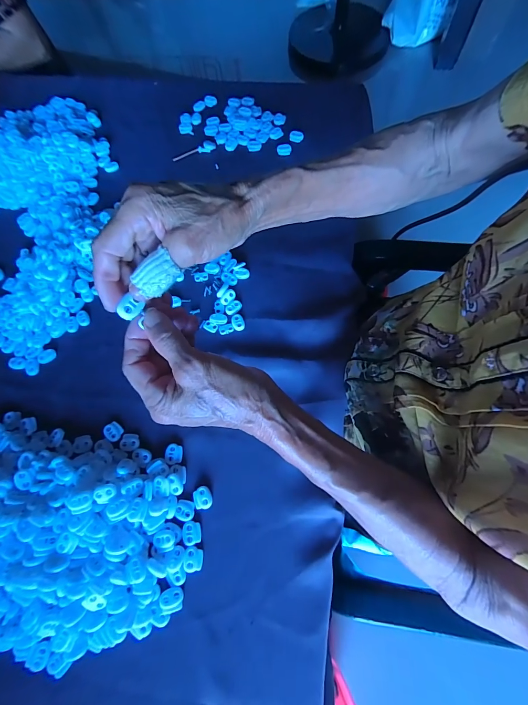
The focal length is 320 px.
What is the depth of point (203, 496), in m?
0.336
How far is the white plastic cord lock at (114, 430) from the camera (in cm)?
37.0
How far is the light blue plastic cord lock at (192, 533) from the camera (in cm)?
32.5
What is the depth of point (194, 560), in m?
0.315
